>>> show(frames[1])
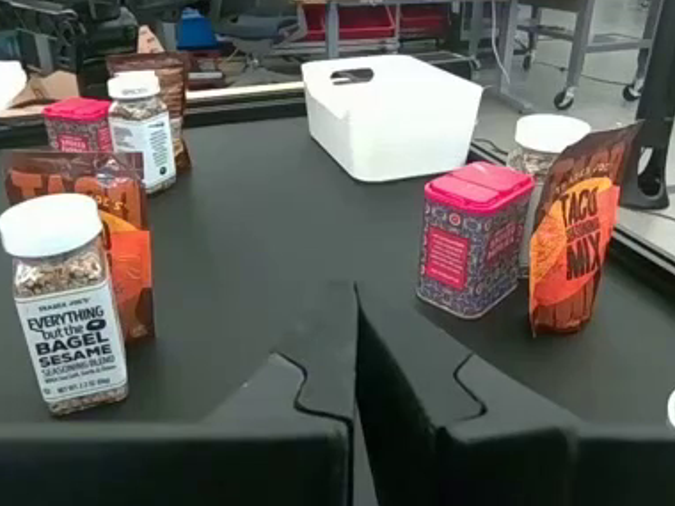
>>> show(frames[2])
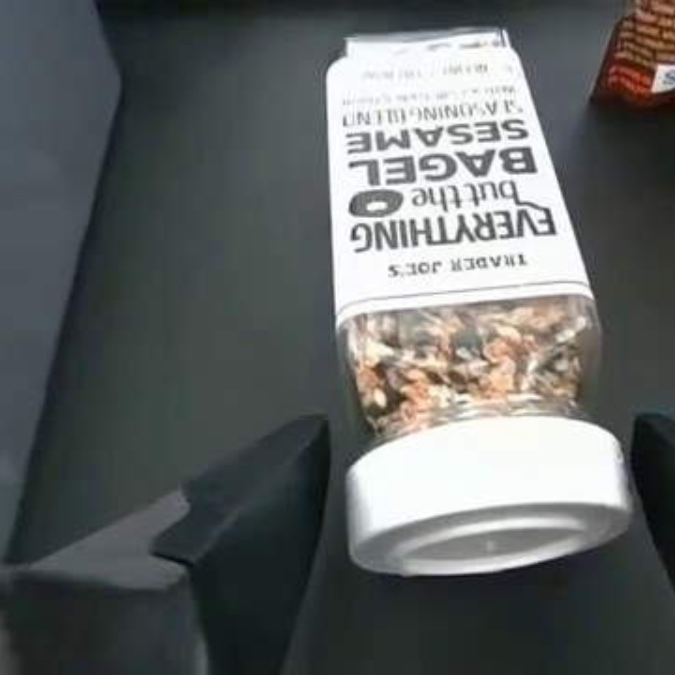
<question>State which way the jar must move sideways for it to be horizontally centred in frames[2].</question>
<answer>left</answer>
